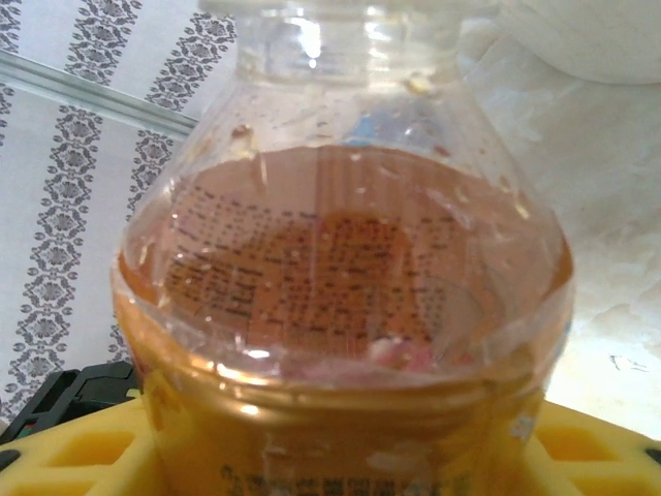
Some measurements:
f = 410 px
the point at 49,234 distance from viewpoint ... 67.5 centimetres
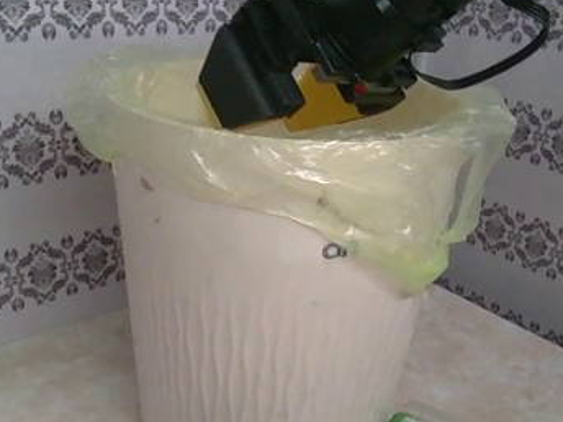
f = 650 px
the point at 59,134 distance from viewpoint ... 63.3 centimetres
